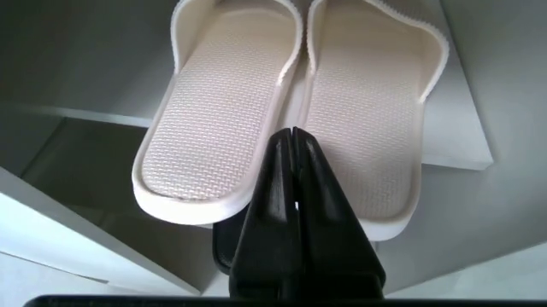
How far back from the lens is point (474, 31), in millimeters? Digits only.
190
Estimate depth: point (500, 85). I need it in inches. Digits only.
6.5
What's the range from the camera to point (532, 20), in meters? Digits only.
0.142
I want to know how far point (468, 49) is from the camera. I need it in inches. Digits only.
7.8
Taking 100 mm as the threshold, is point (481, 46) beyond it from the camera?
yes
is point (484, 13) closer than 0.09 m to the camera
no
